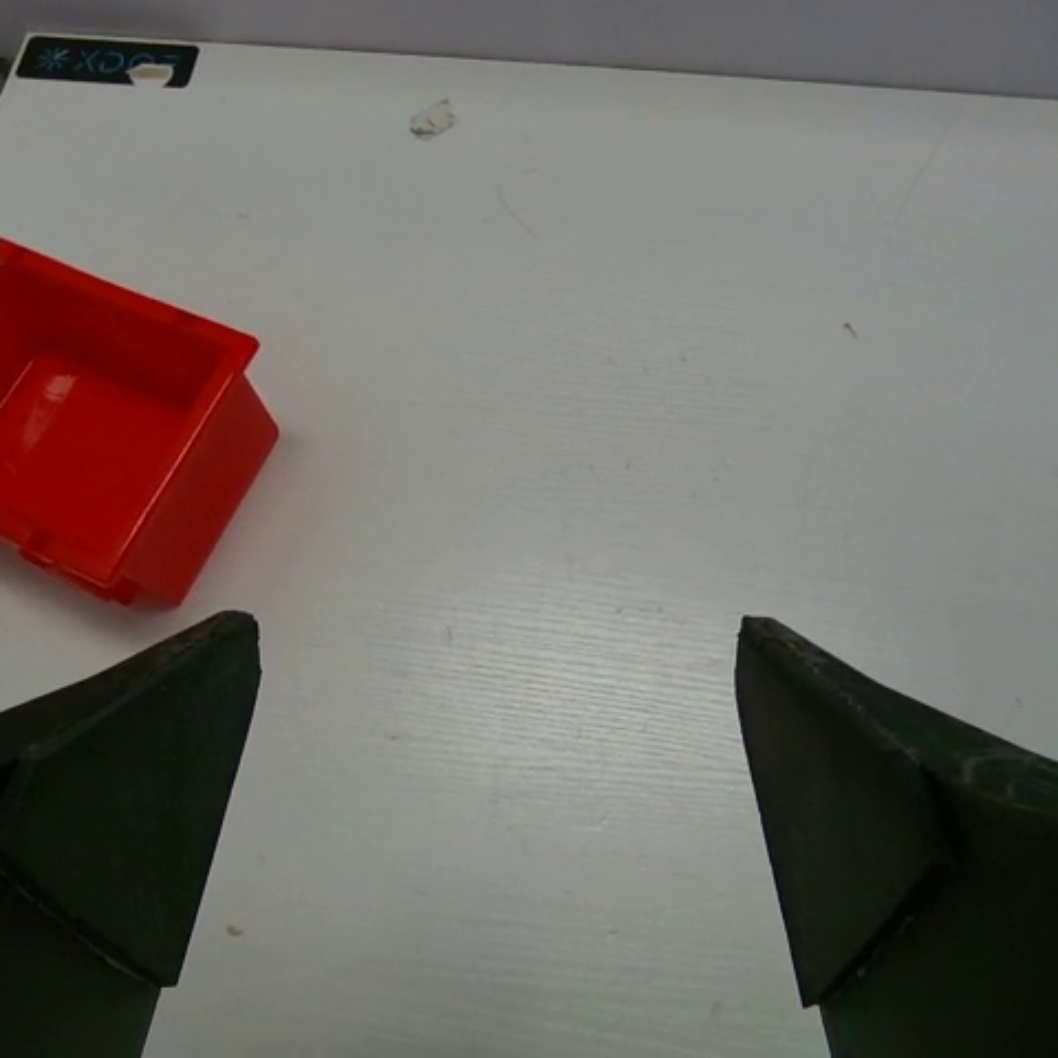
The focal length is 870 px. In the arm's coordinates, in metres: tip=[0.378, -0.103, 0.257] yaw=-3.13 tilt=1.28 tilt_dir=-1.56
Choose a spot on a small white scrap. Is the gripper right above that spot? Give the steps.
Small white scrap: at (439, 115)
Spot straight below the gripper: (507, 793)
Gap right in the image ≈ -0.047 m
Gap up in the image ≈ 0.382 m
Image right, in the arm's axes = (cos(yaw), sin(yaw)) = (cos(-3.13), sin(-3.13)) = (-1.000, -0.012)
Image up, in the arm's axes = (-sin(yaw), cos(yaw)) = (0.012, -1.000)
Move = gap right × image right + gap up × image up = -0.047 × (-1.000, -0.012) + 0.382 × (0.012, -1.000) = (0.052, -0.381) m
New position = tip + move = (0.378, -0.103) + (0.052, -0.381) = (0.430, -0.484) m
Distance to move = √(0.052² + (-0.381)²) = 0.385 m
Lined up (within 0.02 m)? 0.385 ≥ 0.02, so no
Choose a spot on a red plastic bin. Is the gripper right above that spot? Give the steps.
Red plastic bin: at (82, 424)
Spot straight below the gripper: (507, 793)
Gap right in the image ≈ -0.222 m
Gap up in the image ≈ 0.180 m
Image right, in the arm's axes = (cos(yaw), sin(yaw)) = (cos(-3.13), sin(-3.13)) = (-1.000, -0.012)
Image up, in the arm's axes = (-sin(yaw), cos(yaw)) = (0.012, -1.000)
Move = gap right × image right + gap up × image up = -0.222 × (-1.000, -0.012) + 0.180 × (0.012, -1.000) = (0.224, -0.177) m
New position = tip + move = (0.378, -0.103) + (0.224, -0.177) = (0.602, -0.280) m
Distance to move = √(0.224² + (-0.177)²) = 0.285 m
Lined up (within 0.02 m)? 0.285 ≥ 0.02, so no
